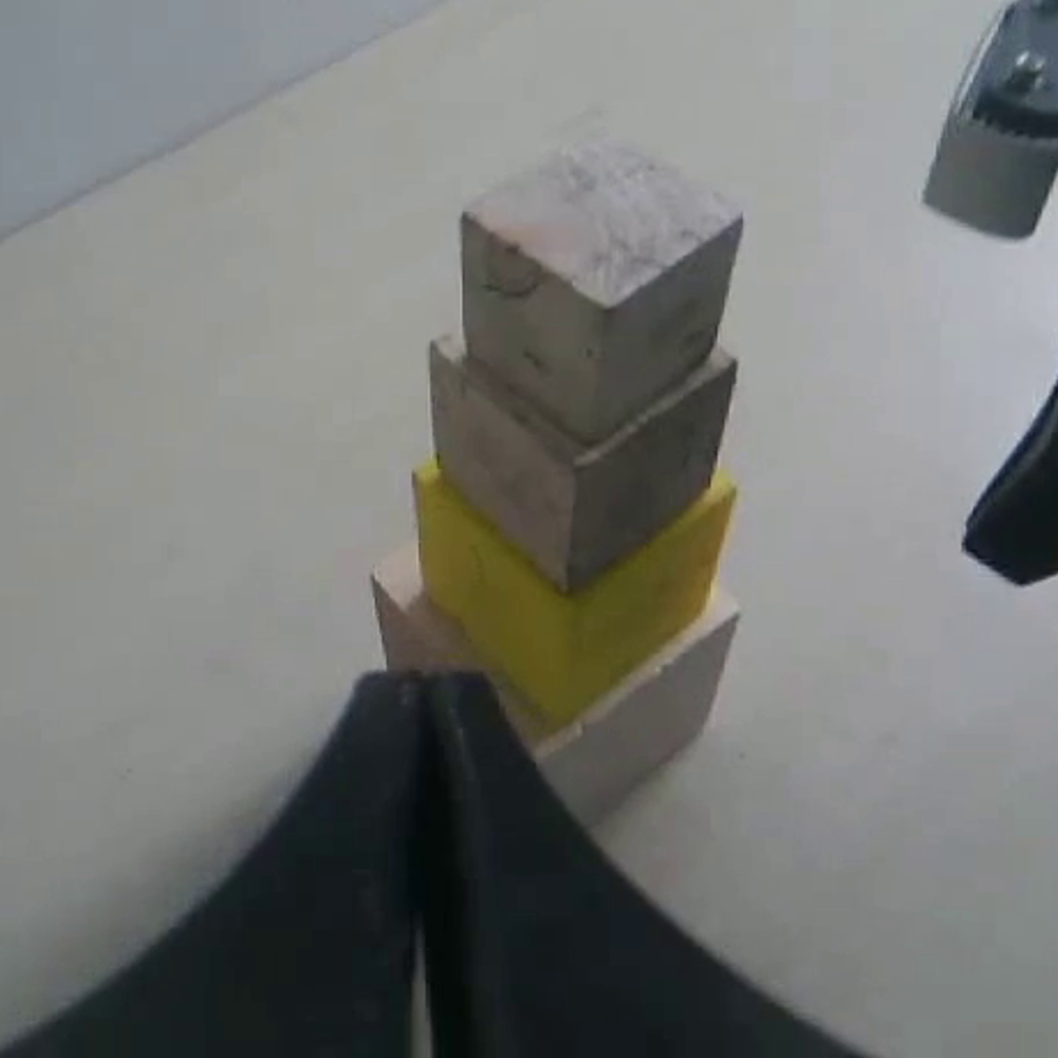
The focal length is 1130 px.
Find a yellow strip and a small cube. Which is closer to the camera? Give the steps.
Yellow strip: pixel (566, 645), depth ≈ 28.2 cm
Small cube: pixel (596, 258), depth ≈ 21.0 cm
Compare the depths: 21.0 < 28.2
Closer to the camera: small cube
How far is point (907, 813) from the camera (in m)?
0.372
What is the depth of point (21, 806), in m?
0.397
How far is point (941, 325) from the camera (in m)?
0.503
